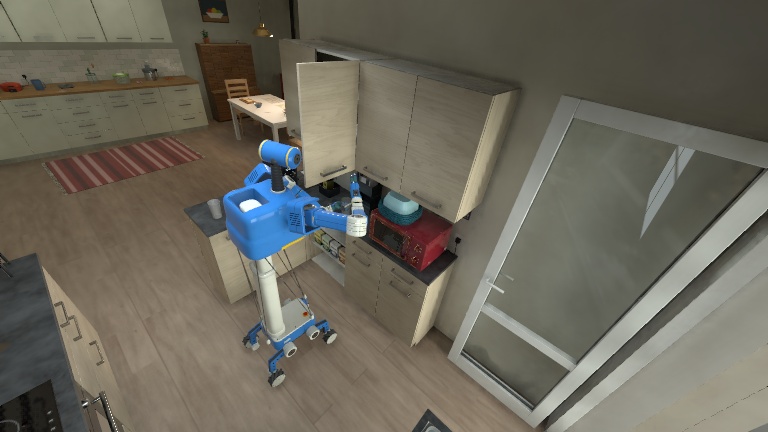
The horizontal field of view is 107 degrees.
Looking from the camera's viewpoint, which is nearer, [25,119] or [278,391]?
[278,391]

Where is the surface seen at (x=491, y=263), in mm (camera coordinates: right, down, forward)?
(663, 293, 1783)

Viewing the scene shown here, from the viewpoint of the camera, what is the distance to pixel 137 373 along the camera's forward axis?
2140 mm

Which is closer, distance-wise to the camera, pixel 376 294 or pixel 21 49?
pixel 376 294

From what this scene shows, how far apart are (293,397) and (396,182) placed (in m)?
1.733

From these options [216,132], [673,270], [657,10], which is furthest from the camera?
[216,132]

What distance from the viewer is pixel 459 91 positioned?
134.3 centimetres

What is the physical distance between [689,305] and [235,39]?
25.116 feet

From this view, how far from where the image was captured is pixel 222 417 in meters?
1.974

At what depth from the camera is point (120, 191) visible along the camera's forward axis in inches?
154.05

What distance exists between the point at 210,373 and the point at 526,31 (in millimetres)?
2985

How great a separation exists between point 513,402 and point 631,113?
6.688 feet

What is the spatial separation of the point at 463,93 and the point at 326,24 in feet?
4.770

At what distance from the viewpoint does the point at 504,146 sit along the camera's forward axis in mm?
1645

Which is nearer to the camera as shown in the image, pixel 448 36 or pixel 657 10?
pixel 657 10

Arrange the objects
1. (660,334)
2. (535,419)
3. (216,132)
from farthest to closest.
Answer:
(216,132) > (535,419) > (660,334)

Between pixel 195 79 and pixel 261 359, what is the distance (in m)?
5.940

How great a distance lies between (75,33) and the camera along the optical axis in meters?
4.203

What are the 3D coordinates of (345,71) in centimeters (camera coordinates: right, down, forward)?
(-21.6, -81.0, 162.1)

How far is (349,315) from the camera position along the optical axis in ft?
8.920

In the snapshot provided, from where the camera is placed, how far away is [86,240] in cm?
314.2

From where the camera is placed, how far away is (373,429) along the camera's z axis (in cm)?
200.6

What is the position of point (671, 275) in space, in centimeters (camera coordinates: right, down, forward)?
(119.9, 24.8, 120.5)
